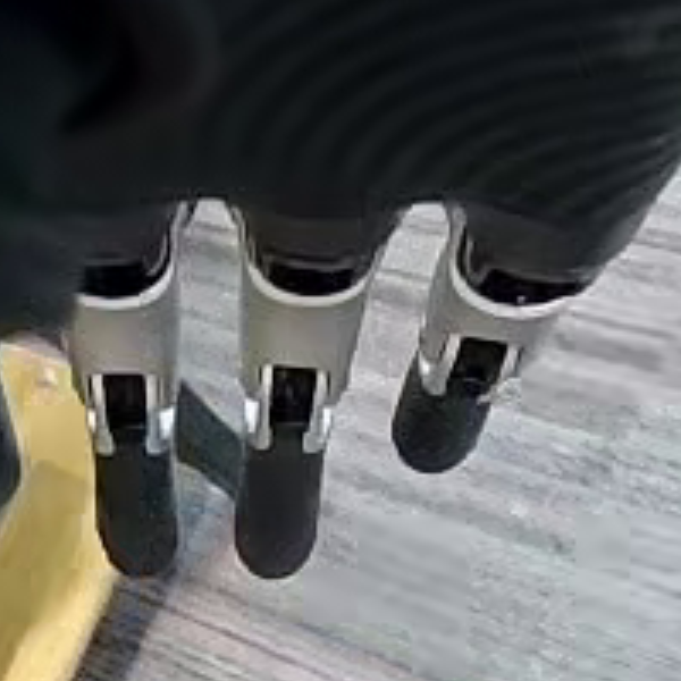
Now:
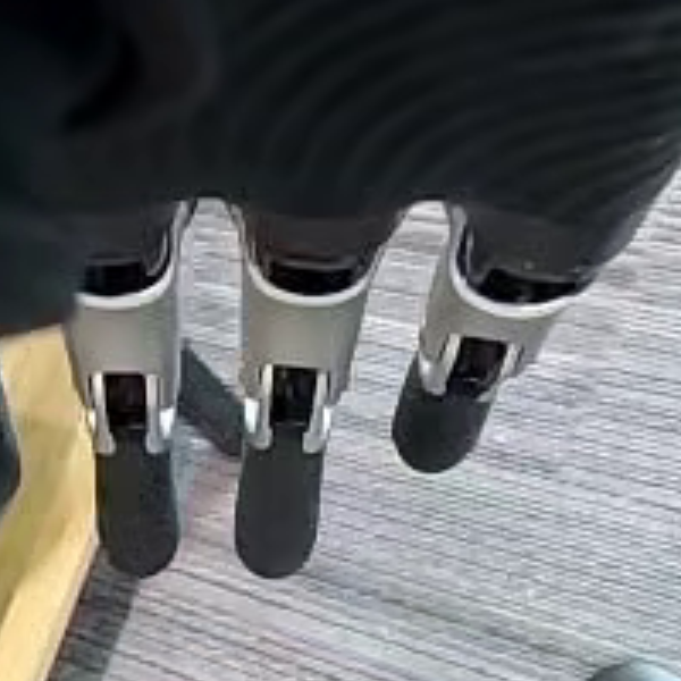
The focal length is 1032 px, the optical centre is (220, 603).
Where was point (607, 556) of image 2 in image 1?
[615, 638]
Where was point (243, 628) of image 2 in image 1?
[249, 679]
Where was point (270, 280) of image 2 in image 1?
on the gripper
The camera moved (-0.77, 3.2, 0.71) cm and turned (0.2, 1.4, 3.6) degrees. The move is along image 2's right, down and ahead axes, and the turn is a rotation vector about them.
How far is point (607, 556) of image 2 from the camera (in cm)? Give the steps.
Same point in image 1: (615, 638)
Lens distortion: small
With the camera's turn undone = (615, 638) rotated by (-0.2, -1.4, -3.6) degrees = (588, 617)
Shift in y = 617 - 556 = 61 px
Pixels from centre = 617 - 603 = 14 px
Depth = (focal length * move down - pixels from centre * move ahead) / shift = (1032 * 3.2 - 14 * 0.71) / 61 = (3302.4 - 9.94) / 61 = 3292.46 / 61 = 54.0 cm
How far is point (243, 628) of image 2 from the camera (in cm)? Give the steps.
Same point in image 1: (249, 679)
Lens distortion: small
With the camera's turn undone = (249, 679) rotated by (-0.2, -1.4, -3.6) degrees = (229, 681)
Shift in y = 681 - 628 = 53 px
Pixels from centre = 681 - 603 = 78 px
Depth = (focal length * move down - pixels from centre * move ahead) / shift = (1032 * 3.2 - 78 * 0.71) / 53 = (3302.4 - 55.38) / 53 = 3247.02 / 53 = 61.3 cm
